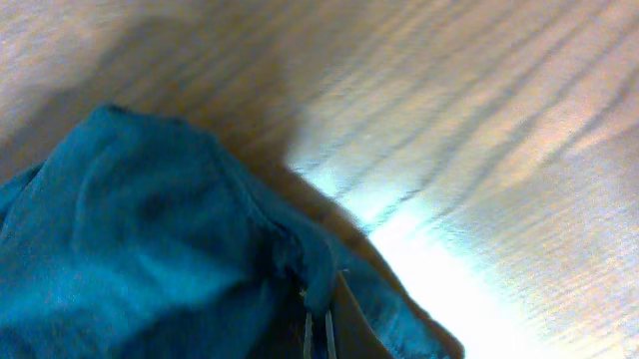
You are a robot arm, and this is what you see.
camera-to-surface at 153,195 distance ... 11.8 cm
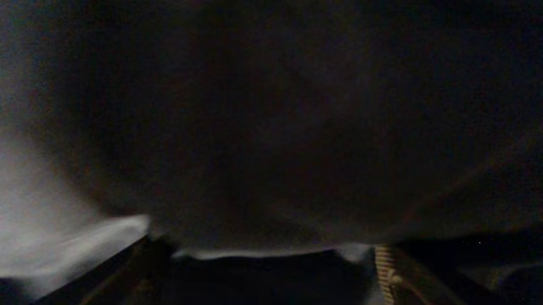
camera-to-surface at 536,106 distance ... 7.9 cm
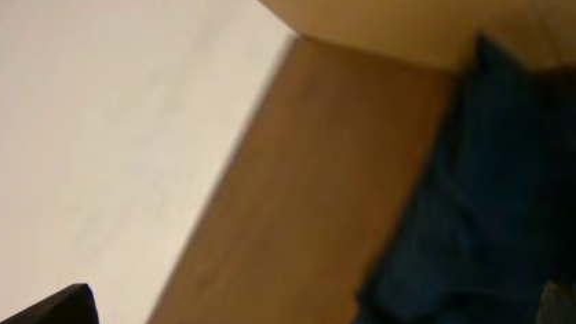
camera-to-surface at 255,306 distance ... 56.1 cm
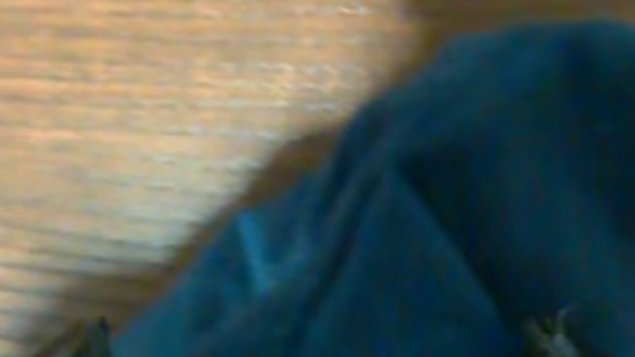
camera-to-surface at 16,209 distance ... 20.7 cm
